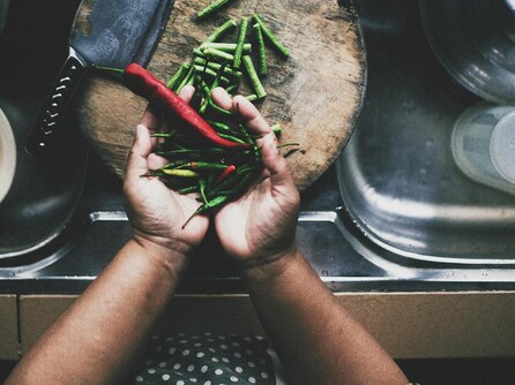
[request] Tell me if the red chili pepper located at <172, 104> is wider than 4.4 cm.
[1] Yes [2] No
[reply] [2] No
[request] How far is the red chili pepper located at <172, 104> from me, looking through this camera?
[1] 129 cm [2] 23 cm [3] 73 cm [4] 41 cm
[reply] [3] 73 cm
